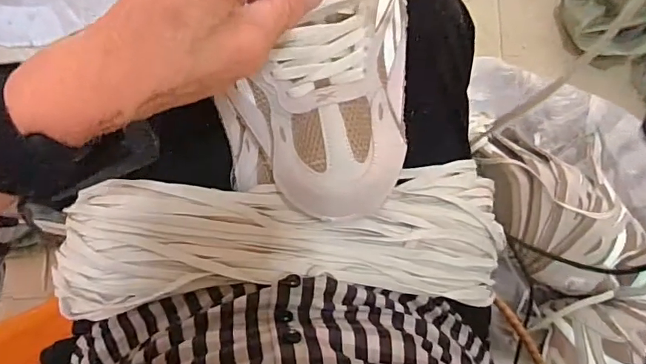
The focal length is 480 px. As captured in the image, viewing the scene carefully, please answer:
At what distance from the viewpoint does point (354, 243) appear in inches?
14.66

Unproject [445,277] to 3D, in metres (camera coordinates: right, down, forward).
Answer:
(0.100, 0.078, 0.392)

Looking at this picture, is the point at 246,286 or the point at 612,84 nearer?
the point at 246,286

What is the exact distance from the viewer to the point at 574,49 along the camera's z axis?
90.9cm

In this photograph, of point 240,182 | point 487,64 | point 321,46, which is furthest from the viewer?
point 487,64

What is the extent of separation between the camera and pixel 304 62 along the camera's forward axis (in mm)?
319

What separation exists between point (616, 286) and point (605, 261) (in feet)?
0.151

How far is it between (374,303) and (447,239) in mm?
87

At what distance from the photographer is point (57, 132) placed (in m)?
0.200

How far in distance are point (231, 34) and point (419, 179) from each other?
24.8 cm

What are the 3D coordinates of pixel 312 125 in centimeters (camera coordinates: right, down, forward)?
(-0.7, -3.8, 32.7)

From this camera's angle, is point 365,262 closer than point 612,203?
Yes

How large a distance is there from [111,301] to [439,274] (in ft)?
0.855

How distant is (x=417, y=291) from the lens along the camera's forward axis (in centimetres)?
38.8

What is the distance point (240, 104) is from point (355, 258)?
0.147 meters

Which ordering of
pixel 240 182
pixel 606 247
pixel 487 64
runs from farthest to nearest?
1. pixel 487 64
2. pixel 606 247
3. pixel 240 182

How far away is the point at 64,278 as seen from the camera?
1.310ft

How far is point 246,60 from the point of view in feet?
0.694

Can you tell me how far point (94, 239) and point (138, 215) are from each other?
43mm

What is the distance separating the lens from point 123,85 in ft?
0.656

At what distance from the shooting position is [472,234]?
414 mm

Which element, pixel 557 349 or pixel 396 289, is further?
pixel 557 349

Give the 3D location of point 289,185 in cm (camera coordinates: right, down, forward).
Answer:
(-2.4, 0.2, 34.7)
